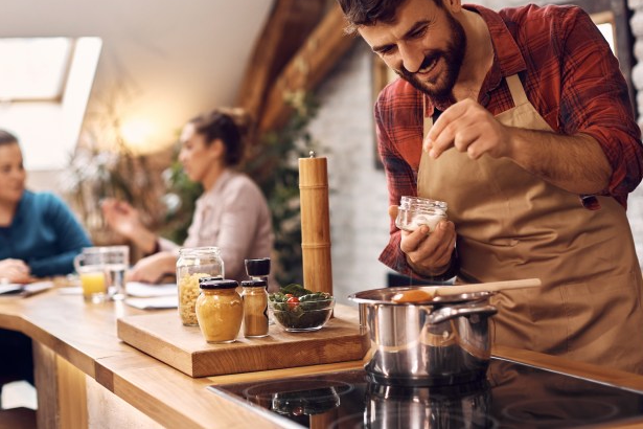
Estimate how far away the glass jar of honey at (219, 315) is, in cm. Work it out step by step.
Edge pixels: (219, 278), (219, 343)
Physical size across the view: about 12.7 cm
Size in the image = 343 - 278 = 65 px
Focal length: about 990 px
Depth = focal length * physical size / size in the image = 990 * 12.7 / 65 = 193.4 cm
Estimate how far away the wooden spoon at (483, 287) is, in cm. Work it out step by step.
Edge pixels: (430, 292), (542, 283)
Physical size across the view: about 18.7 cm
Size in the image = sqrt((542 - 430)^2 + (292 - 283)^2) = 112 px
Depth = focal length * physical size / size in the image = 990 * 18.7 / 112 = 165.3 cm
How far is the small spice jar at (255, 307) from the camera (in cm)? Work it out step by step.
Edge pixels: (254, 277), (256, 337)
Physical size across the view: about 12.1 cm
Size in the image = sqrt((256 - 254)^2 + (337 - 277)^2) = 60 px
Depth = focal length * physical size / size in the image = 990 * 12.1 / 60 = 199.7 cm
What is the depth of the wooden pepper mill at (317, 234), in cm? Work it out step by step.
Edge pixels: (312, 156), (318, 291)
Physical size across the view: about 29.6 cm
Size in the image = sqrt((318 - 312)^2 + (291 - 156)^2) = 135 px
Depth = focal length * physical size / size in the image = 990 * 29.6 / 135 = 217.1 cm
